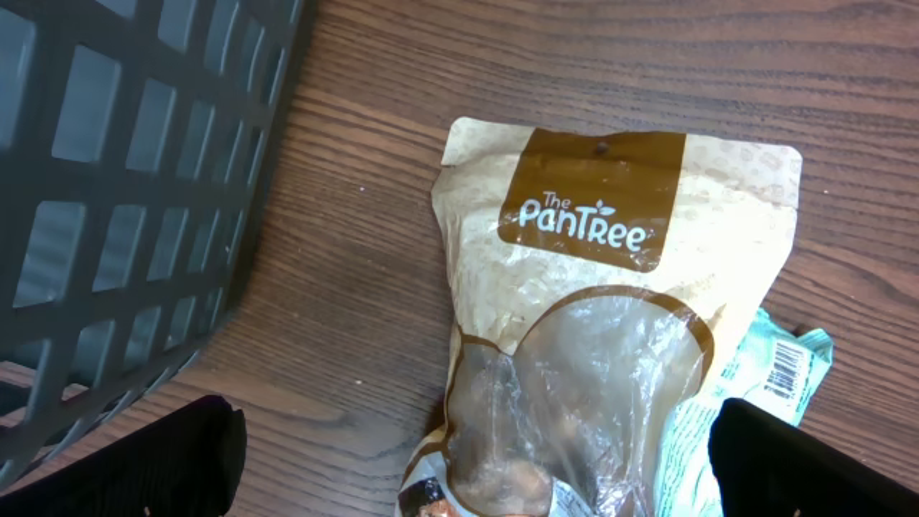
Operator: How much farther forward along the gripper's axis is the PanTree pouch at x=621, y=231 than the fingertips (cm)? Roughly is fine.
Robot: 11
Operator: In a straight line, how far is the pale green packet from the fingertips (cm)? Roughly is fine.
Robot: 19
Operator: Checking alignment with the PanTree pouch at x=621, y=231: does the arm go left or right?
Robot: right
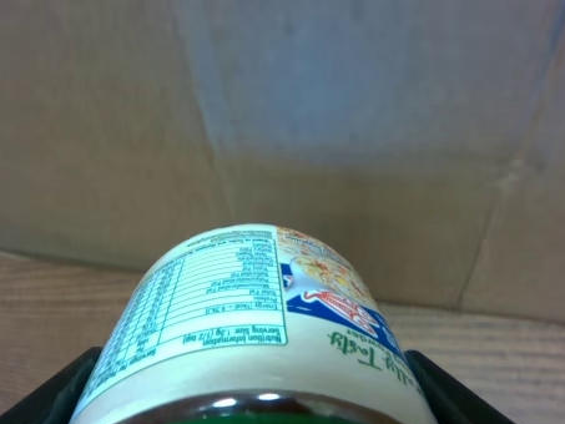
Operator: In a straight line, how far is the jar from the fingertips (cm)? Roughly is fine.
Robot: 3
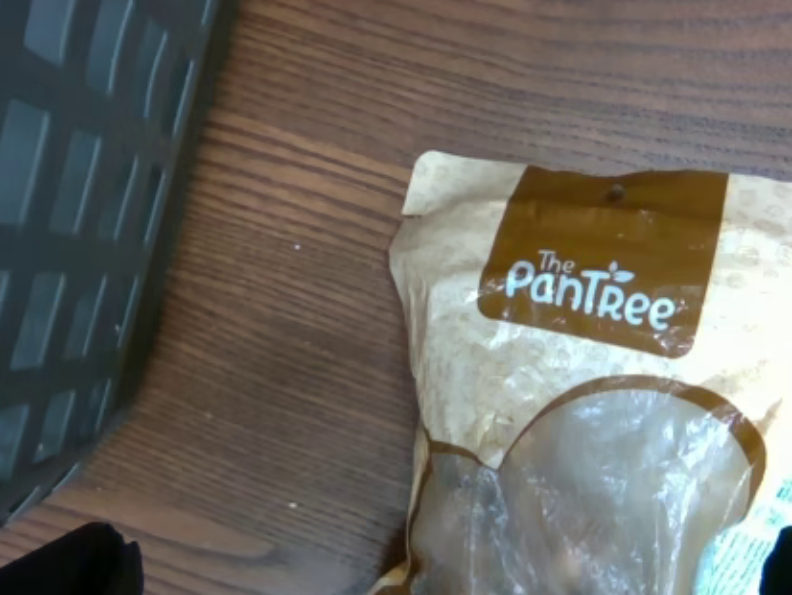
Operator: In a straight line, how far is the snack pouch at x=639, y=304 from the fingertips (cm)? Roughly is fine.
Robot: 13
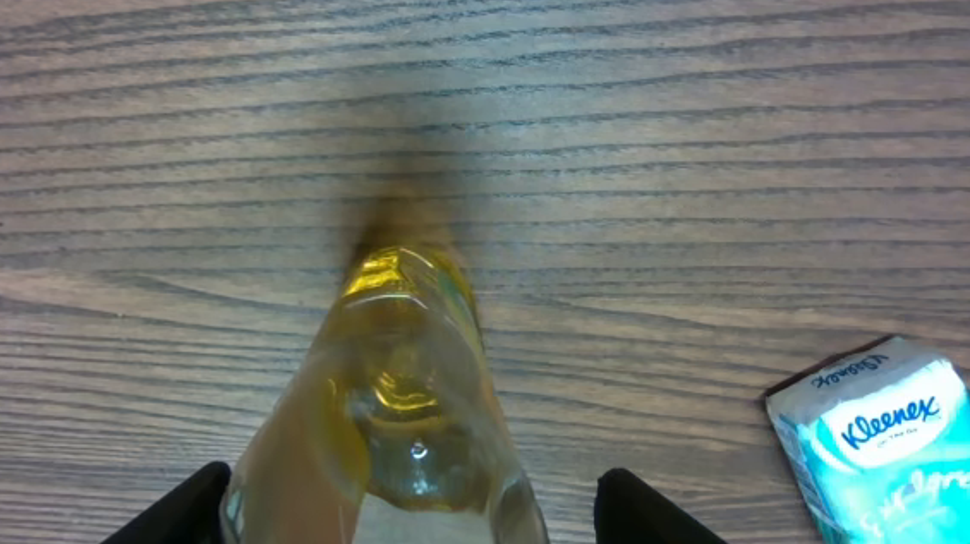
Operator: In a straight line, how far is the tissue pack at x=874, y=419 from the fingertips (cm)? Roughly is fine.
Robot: 16
